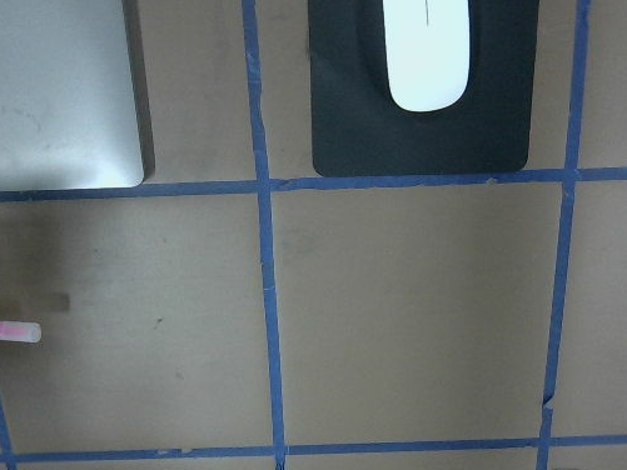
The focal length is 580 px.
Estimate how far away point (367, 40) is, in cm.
42.2
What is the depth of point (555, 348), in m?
0.497
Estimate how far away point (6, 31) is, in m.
0.412
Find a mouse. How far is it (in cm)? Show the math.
Pixel: (426, 9)
Edge pixels: (385, 45), (469, 41)
Span in pixels = √((469 - 385)² + (45 - 41)²) = 84 px
Real span ≈ 5.8 cm
Depth = focal length × real span / span in pixels = 580 × 5.8 / 84 = 40.0 cm
